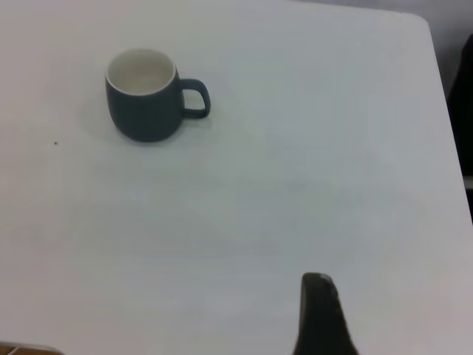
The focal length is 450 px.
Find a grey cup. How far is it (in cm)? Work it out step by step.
Pixel: (143, 97)
Opposite edges: (129, 50), (174, 131)
Apparent span = √((174 - 129)² + (131 - 50)²) = 93 px
Real span ≈ 11.4 cm
Distance from the camera = focal length × real span / apparent span = 450 × 11.4 / 93 = 55.2 cm
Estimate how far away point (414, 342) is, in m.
0.467
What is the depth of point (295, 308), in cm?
48.3
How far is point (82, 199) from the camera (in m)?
0.545
